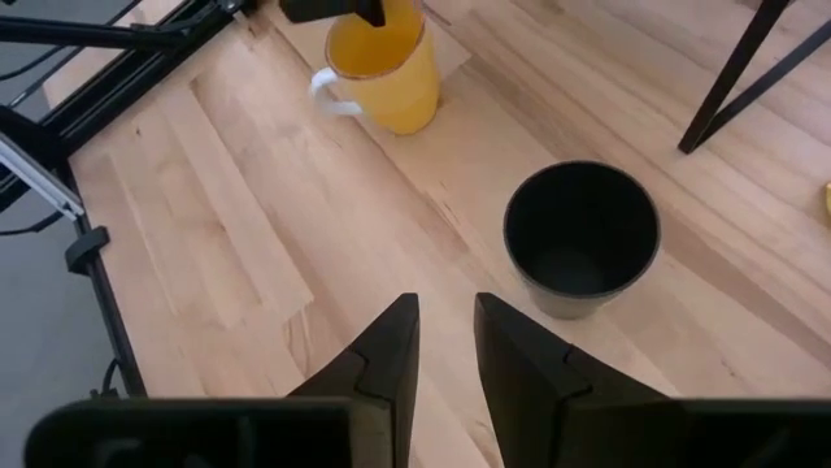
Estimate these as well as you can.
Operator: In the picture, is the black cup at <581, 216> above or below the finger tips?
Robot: Above
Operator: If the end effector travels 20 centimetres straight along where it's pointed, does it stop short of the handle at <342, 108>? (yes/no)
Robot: Yes
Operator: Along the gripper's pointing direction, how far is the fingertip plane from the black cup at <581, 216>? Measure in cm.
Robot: 17.4 centimetres
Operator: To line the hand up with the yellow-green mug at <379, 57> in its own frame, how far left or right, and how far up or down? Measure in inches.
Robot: Left 1.5 inches, up 3.0 inches
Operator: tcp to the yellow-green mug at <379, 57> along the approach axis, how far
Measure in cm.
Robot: 31.4 centimetres
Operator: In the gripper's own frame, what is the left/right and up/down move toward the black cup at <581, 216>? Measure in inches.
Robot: Right 4.1 inches, down 1.2 inches
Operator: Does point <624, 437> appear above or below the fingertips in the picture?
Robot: Below
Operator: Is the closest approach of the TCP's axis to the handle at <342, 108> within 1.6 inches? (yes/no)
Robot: No
